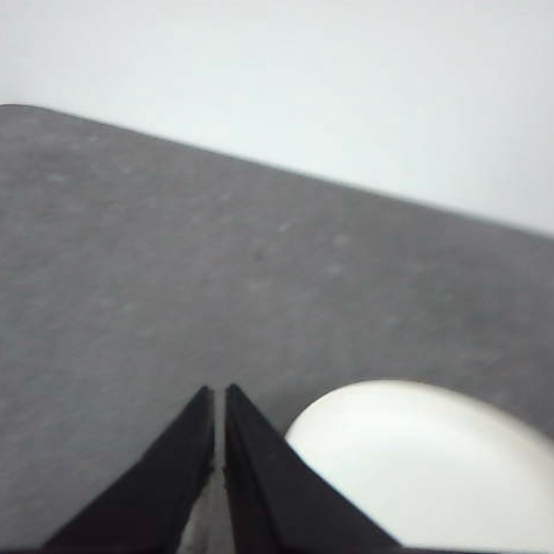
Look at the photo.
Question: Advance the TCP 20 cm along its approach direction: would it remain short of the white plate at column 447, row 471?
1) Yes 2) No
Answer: 2

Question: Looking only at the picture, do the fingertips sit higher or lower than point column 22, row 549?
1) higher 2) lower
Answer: 1

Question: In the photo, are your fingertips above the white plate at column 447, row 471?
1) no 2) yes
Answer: 2

